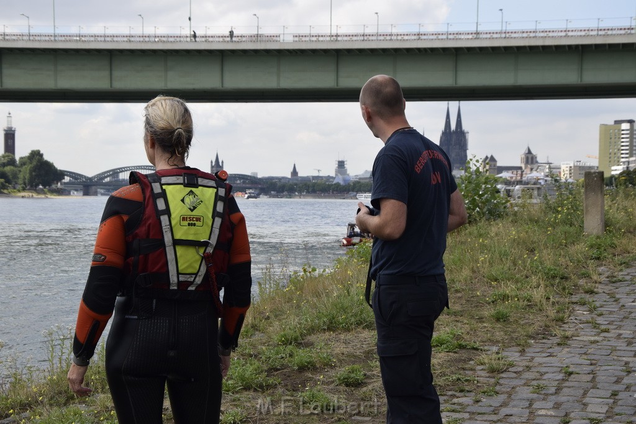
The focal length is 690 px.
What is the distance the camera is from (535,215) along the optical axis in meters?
15.4

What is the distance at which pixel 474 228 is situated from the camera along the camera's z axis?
14.0 metres

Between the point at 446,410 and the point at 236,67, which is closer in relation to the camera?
the point at 446,410

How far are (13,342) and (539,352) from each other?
8.33 meters

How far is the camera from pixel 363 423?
4711 mm

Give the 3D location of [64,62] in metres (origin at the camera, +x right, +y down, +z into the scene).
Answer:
(-10.26, -6.07, 28.03)

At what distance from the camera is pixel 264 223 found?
182ft

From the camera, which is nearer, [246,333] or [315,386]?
[315,386]

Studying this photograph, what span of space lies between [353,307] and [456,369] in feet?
6.99

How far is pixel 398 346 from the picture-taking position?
3.33 meters

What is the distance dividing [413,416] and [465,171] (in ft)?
43.3

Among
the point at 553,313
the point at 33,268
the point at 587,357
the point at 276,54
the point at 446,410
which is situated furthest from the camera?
the point at 276,54

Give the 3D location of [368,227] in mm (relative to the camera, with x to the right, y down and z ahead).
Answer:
(246, 76, 3361)

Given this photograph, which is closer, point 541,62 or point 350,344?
point 350,344

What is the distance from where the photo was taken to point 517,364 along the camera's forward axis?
237 inches

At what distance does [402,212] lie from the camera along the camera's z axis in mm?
3291

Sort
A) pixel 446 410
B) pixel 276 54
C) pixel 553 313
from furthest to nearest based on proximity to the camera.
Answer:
pixel 276 54
pixel 553 313
pixel 446 410

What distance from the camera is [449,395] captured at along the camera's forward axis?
527 centimetres

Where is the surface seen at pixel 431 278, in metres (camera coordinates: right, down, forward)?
(0.56, 0.33, 3.42)

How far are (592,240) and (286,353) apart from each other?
7194 millimetres

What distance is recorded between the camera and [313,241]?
112 feet

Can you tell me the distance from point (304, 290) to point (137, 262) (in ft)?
23.4

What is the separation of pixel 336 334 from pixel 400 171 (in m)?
4.19
